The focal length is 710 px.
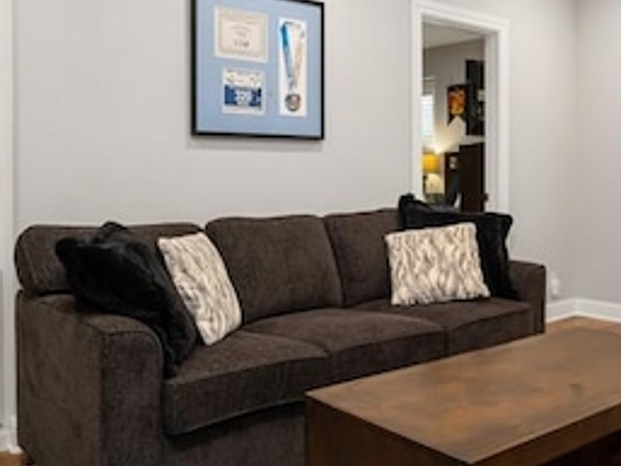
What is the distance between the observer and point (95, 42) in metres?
2.98

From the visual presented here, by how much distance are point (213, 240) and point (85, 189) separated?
57 centimetres

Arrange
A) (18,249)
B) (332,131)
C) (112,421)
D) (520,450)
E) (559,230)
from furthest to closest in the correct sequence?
1. (559,230)
2. (332,131)
3. (18,249)
4. (112,421)
5. (520,450)

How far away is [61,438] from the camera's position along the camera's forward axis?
7.74 feet

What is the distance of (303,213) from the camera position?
3704 millimetres

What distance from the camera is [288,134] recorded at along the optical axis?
3.61 m

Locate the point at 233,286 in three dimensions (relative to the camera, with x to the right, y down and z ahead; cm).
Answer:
(-31, 21, 293)

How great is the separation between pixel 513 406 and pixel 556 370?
0.38 m

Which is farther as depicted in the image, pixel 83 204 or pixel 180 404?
pixel 83 204

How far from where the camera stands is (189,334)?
2.39 metres

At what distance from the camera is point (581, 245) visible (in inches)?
207

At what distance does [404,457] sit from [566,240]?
408 centimetres

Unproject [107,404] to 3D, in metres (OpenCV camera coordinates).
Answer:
(-0.57, 0.48, 2.09)

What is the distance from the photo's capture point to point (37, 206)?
2.88 metres

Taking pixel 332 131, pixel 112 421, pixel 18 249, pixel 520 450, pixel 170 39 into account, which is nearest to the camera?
pixel 520 450

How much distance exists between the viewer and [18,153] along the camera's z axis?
282cm

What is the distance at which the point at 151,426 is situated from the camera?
85.3 inches

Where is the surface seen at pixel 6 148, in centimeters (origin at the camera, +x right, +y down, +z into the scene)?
(-117, -34, 277)

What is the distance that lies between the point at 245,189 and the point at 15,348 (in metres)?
1.24

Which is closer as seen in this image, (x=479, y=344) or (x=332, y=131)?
(x=479, y=344)

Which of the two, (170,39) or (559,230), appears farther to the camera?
(559,230)

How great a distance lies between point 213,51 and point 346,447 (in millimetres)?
2167

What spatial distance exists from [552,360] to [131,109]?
6.60 feet
